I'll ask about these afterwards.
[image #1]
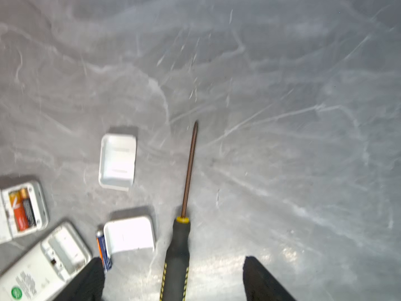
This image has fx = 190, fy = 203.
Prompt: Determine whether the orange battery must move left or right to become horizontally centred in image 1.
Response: right

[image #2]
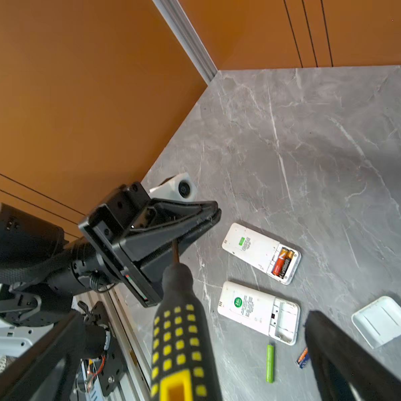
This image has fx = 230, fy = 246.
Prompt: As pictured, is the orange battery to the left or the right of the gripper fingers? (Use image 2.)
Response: right

